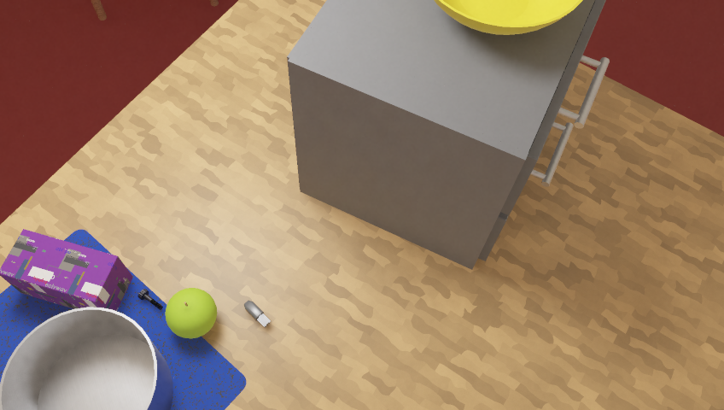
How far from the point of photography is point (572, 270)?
923 millimetres

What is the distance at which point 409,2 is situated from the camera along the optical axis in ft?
2.476

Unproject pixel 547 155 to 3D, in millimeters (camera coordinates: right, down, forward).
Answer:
(281, -74, 1009)

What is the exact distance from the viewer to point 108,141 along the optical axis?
99.2 cm

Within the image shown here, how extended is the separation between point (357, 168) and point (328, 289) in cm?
17.7

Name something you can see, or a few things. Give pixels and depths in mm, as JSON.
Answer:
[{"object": "box", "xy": [65, 272], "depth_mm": 818}]

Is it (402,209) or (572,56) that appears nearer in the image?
(572,56)

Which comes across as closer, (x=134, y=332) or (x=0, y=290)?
(x=134, y=332)

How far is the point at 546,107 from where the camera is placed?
27.30 inches

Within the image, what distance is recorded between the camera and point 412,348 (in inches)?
34.01

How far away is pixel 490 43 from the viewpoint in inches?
28.76

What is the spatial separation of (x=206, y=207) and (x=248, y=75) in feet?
0.787

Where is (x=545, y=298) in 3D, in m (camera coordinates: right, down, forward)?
(0.248, 0.127, 0.902)

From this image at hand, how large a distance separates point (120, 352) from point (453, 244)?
1.473ft

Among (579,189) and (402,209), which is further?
(579,189)

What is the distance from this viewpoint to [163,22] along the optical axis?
7.467 ft

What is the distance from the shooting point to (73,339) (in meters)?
0.830

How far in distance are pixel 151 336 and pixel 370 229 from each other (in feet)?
1.066
